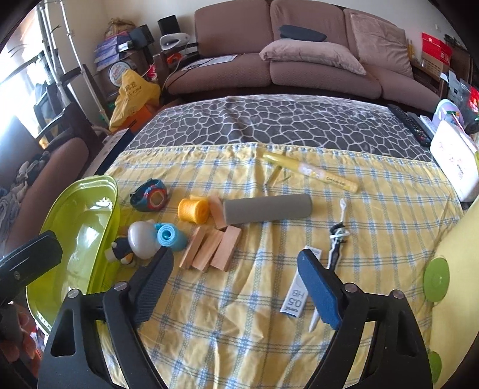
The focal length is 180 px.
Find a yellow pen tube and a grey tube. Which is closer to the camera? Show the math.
Yellow pen tube: at (311, 174), depth ~ 23.7 cm
Grey tube: at (266, 211), depth ~ 19.9 cm
Comparison: 19.9 < 23.7
Closer to the camera: grey tube
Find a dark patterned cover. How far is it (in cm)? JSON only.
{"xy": [269, 122], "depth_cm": 35.1}
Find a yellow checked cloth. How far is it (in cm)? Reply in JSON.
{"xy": [239, 314], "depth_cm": 15.2}
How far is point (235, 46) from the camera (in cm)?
104.6
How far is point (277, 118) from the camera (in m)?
0.359
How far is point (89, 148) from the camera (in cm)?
65.1
